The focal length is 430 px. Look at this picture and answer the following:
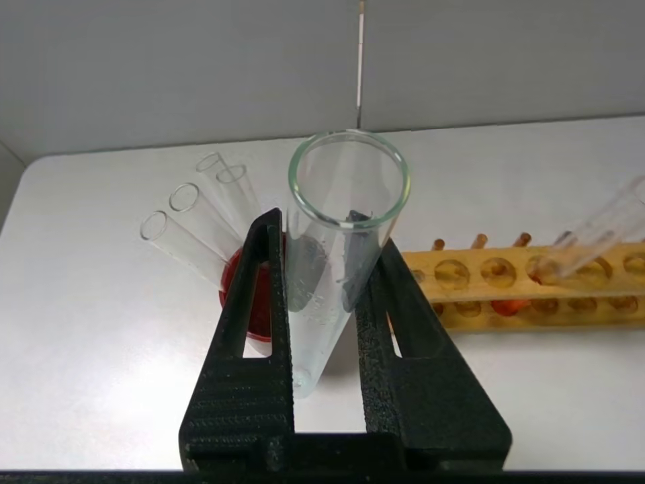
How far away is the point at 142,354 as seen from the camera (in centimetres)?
37.4

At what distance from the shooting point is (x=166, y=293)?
1.316ft

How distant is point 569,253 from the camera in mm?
298

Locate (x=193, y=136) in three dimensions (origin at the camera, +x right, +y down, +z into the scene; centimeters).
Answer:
(-14.5, -11.8, 47.1)

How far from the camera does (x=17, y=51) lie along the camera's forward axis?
0.362 meters

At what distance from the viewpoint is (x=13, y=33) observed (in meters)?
0.348

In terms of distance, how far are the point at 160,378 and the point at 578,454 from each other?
32.6 centimetres

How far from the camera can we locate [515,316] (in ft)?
1.192

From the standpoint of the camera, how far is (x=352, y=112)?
0.449 metres

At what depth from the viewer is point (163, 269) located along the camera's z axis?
0.413m

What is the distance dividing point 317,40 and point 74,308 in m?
0.335

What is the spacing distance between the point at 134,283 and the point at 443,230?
29.9cm

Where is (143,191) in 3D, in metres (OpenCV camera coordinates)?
(-0.197, -0.056, 0.459)

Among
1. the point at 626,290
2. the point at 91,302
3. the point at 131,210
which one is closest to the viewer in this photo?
the point at 626,290

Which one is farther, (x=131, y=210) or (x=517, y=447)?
(x=131, y=210)

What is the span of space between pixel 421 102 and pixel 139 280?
1.082 feet

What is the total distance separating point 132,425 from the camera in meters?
0.346

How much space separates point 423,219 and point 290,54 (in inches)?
7.68

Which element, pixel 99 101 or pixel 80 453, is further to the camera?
pixel 99 101

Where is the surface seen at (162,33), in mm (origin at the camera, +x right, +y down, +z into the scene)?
(-137, -179, 356)

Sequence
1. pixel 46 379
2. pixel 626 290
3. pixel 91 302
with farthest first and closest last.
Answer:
pixel 91 302 → pixel 46 379 → pixel 626 290

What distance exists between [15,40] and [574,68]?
1.653 ft
